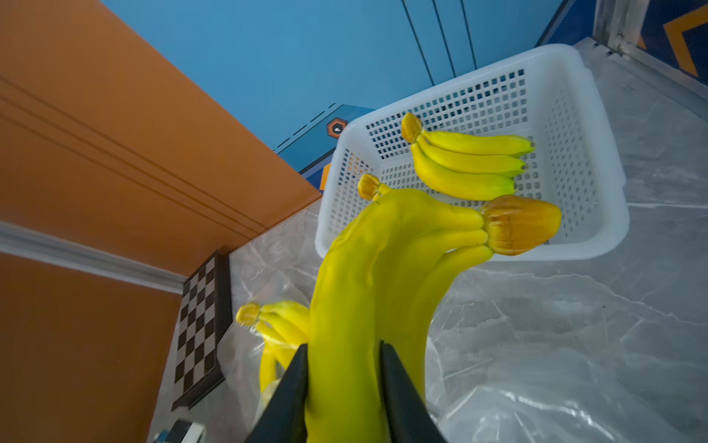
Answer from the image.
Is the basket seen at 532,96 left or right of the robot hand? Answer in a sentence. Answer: The basket seen at 532,96 is positioned to the gripper's right.
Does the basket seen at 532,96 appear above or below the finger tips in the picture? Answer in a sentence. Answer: The basket seen at 532,96 appears above the finger tips in the picture.
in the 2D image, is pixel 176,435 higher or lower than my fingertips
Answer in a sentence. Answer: In the 2D image, pixel 176,435 appears lower than the fingertips.
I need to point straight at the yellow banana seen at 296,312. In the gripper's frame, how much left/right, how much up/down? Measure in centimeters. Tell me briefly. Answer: Shift 9cm to the left and 24cm down.
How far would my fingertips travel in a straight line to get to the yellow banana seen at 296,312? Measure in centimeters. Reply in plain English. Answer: Straight-line range from the fingertips to the yellow banana seen at 296,312: 35cm.
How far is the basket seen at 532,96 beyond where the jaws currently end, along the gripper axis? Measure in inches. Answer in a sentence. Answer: To be level with the basket seen at 532,96, the gripper must still advance 13in.
